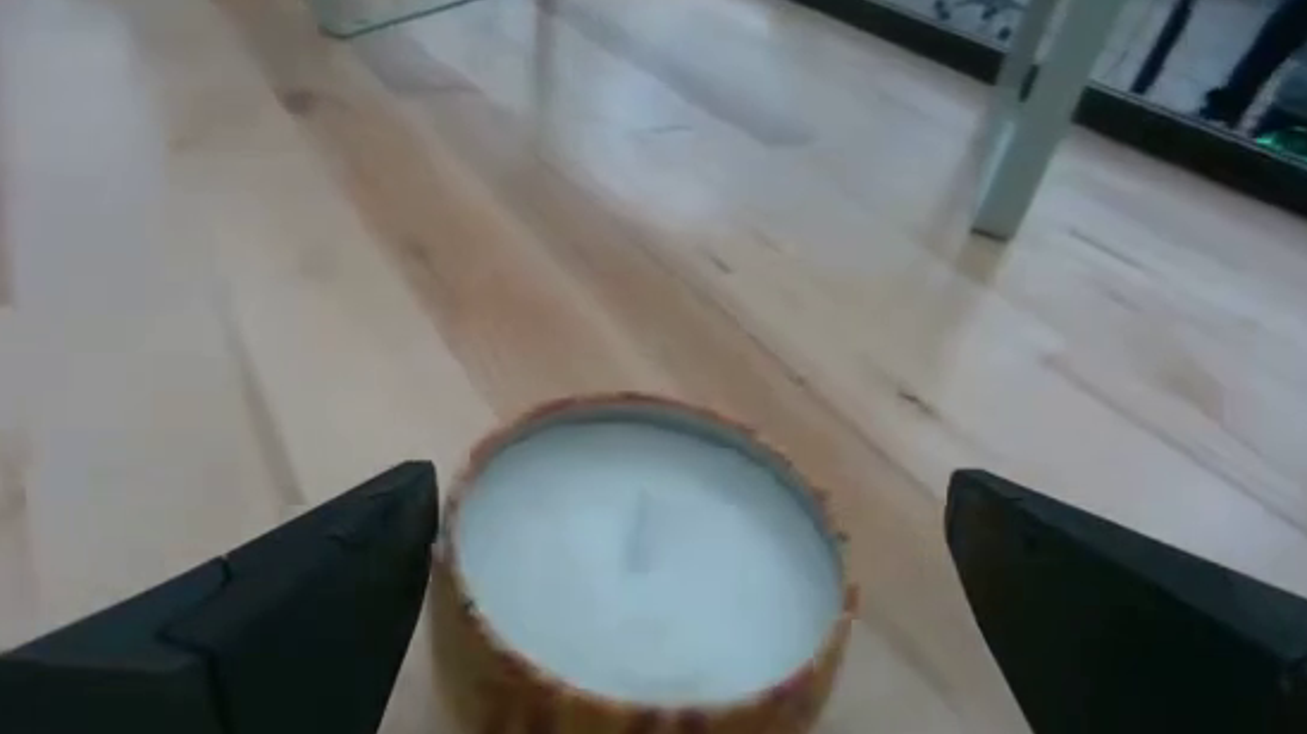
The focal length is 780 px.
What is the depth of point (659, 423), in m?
0.127
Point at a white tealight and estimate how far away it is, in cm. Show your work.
Pixel: (652, 568)
Edge pixels: (458, 516), (837, 610)
Span in pixels = sqrt((837 - 458)**2 + (610 - 516)**2) = 390 px
True span ~ 5.4 cm
Depth = focal length * true span / span in pixels = 780 * 5.4 / 390 = 10.8 cm
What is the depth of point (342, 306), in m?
0.201
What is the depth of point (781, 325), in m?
0.224
